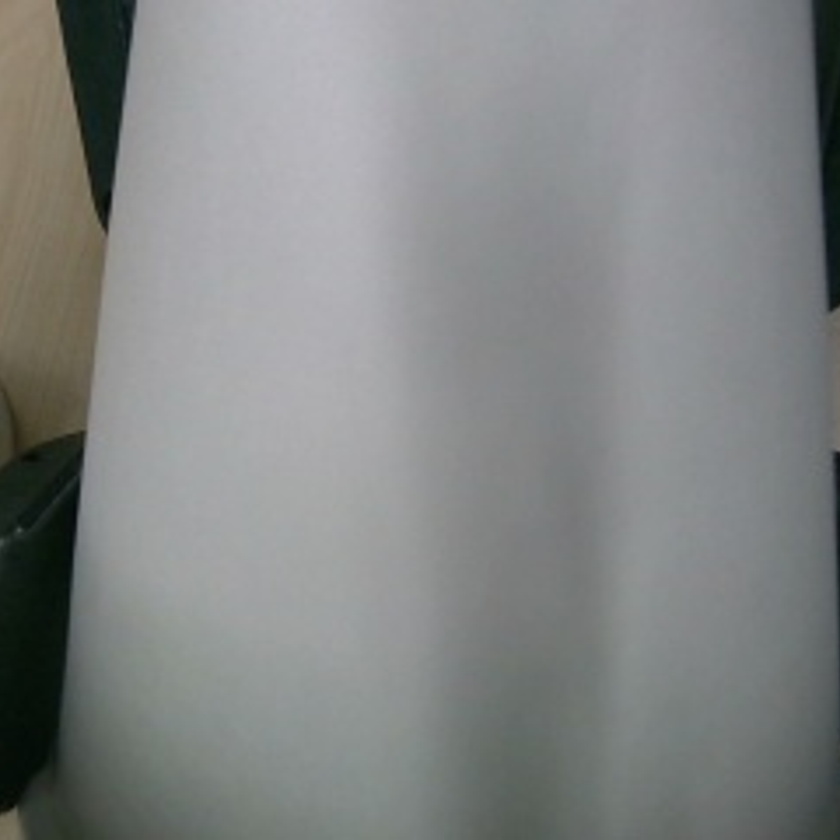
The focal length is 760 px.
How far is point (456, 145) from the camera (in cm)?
5.2
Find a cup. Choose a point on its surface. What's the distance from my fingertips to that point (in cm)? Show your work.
Where the fingertips would meet: pixel (411, 470), depth: about 11.4 cm
Cup: pixel (453, 421), depth: about 5.4 cm
Ahead = object depth - fingertip depth = 5.4 - 11.4 = -6.0 cm
Right of the fingertips: about -0.2 cm
Down from the fingertips: about -0.7 cm
Total distance = sqrt(ahead^2 + right^2 + down^2) = sqrt((-6.0)^2 + (-0.2)^2 + (-0.7)^2) = 6.0 cm
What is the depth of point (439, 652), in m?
0.055
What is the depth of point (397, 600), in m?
0.055
